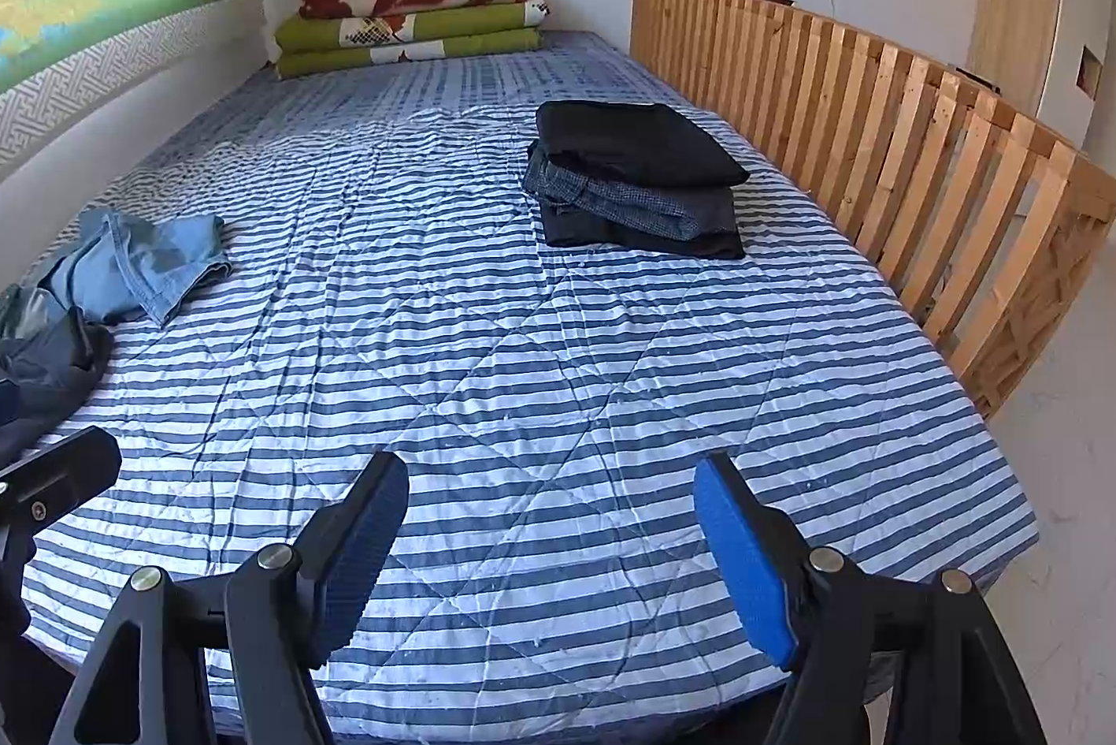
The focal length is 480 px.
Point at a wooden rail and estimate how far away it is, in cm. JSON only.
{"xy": [921, 163], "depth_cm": 41.4}
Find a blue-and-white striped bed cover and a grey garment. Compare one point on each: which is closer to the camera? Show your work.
Blue-and-white striped bed cover: pixel (548, 615), depth ≈ 24.6 cm
Grey garment: pixel (675, 213), depth ≈ 46.0 cm
Depths: 24.6 < 46.0
Closer to the camera: blue-and-white striped bed cover
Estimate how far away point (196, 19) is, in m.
0.974
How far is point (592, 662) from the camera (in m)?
0.223
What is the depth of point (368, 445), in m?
0.328
